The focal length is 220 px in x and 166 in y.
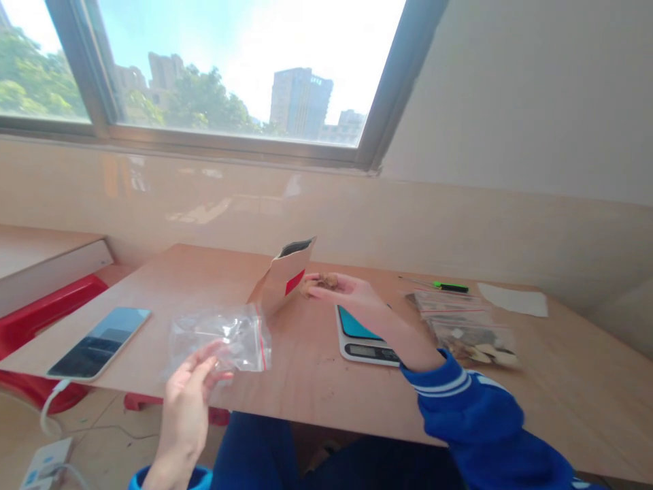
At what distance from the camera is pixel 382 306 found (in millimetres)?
293

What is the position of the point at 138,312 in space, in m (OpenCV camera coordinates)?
(-0.398, 0.190, 0.391)

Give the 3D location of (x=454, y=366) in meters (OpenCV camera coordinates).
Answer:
(0.134, 0.177, 0.267)

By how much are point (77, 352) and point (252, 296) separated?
0.31m

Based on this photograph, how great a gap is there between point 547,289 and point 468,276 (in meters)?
0.21

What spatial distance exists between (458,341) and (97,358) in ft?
2.16

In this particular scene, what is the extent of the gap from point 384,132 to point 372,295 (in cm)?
50.1

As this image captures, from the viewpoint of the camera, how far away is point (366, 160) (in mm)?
582

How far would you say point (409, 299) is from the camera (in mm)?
626

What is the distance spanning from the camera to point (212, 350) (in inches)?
10.70

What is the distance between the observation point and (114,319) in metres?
0.36

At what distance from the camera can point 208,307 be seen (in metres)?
0.44

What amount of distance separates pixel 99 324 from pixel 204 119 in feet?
12.79

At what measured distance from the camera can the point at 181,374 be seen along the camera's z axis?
0.24m

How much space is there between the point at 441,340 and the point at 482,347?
0.252ft

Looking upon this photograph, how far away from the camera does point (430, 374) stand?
26.0cm

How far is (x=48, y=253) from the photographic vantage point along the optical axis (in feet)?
1.71

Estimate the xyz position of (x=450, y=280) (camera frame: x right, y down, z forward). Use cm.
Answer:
(38.1, 15.1, 78.1)
